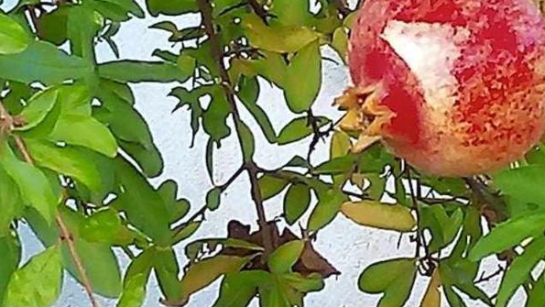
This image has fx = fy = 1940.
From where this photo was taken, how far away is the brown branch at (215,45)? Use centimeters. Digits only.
100.5

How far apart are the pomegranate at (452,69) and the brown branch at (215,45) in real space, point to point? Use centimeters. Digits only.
39.5

